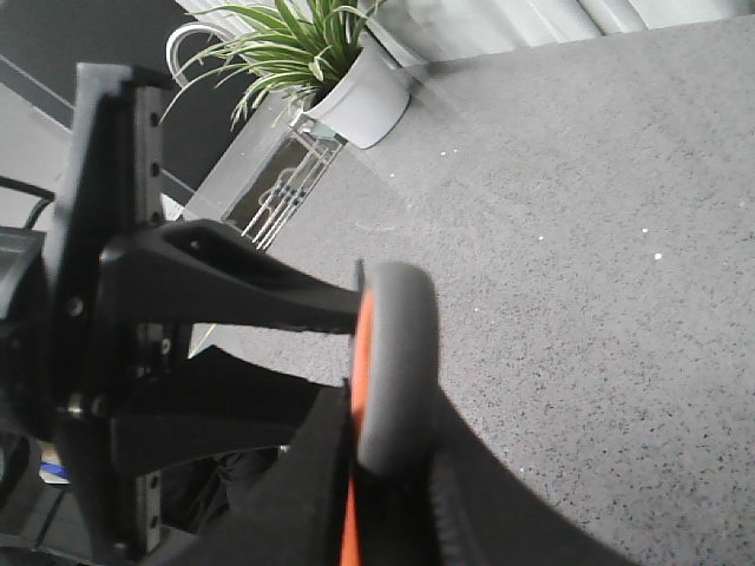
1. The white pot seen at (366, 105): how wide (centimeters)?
15.1
